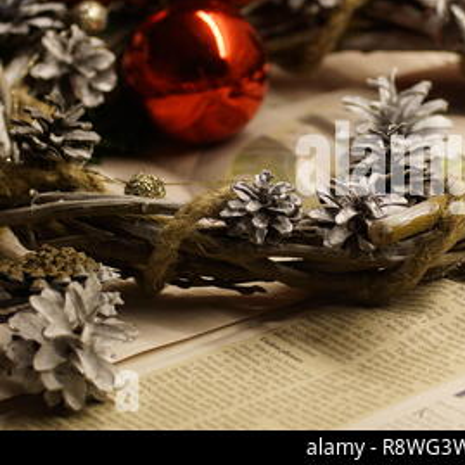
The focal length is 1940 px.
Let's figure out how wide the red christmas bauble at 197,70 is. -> Looks like 5.9 cm.
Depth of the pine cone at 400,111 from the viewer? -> Approximately 74.9 cm.
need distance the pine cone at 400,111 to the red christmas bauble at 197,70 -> roughly 9.6 cm
